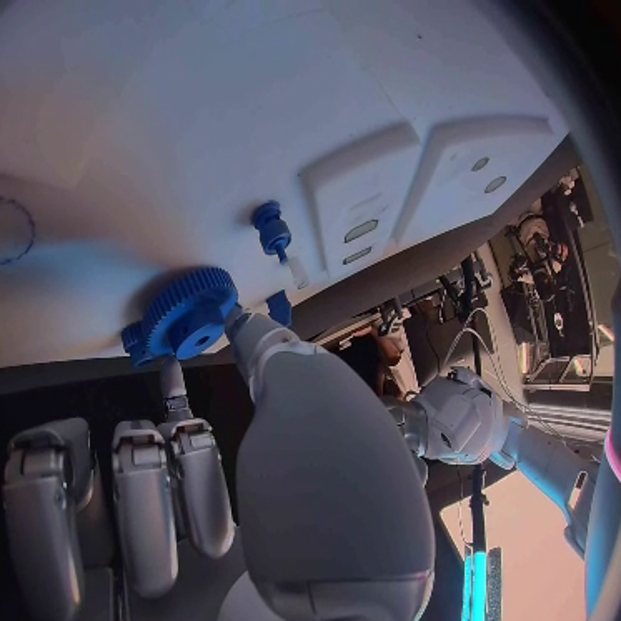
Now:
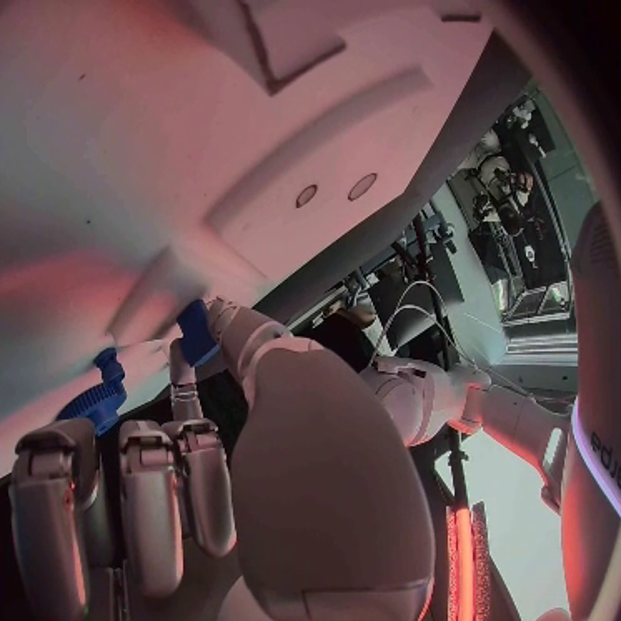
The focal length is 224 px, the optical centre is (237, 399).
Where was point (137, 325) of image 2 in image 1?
[343, 182]
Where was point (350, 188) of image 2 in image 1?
[489, 182]
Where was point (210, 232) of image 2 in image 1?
[426, 143]
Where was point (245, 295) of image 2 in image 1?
[377, 245]
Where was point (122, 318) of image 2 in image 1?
[335, 162]
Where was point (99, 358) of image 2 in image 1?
[264, 208]
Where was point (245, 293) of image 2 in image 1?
[379, 243]
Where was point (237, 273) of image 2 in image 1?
[397, 210]
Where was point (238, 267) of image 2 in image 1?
[402, 203]
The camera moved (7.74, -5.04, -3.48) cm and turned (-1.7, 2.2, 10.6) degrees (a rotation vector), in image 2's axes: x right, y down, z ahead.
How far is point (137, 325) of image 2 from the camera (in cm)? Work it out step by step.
Match in image 1: (343, 182)
Lens distortion: too large to triangulate
Depth ≈ 10.4 cm
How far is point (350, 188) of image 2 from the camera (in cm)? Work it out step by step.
Match in image 1: (489, 182)
Lens distortion: too large to triangulate
Depth ≈ 9.9 cm
